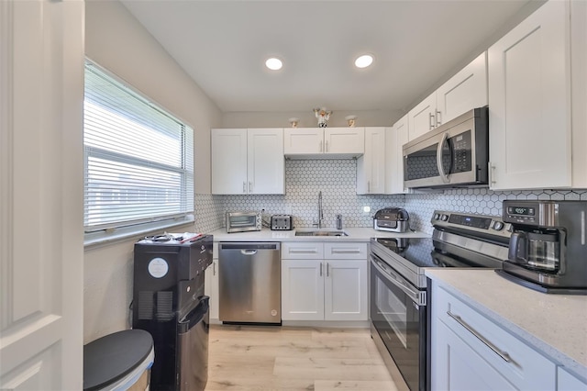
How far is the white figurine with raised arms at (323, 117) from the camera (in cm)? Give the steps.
Edges: (322, 108), (322, 127)
Physical size: about 24.4 cm
Apparent size = 127 - 108 = 19 px
Focal length: about 220 px
Distance = focal length * physical size / apparent size = 220 * 24.4 / 19 = 282.5 cm
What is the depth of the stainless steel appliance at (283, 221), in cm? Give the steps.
Edges: (270, 222), (293, 222)
Physical size: about 29.2 cm
Apparent size = 293 - 270 = 23 px
Distance = focal length * physical size / apparent size = 220 * 29.2 / 23 = 279.3 cm
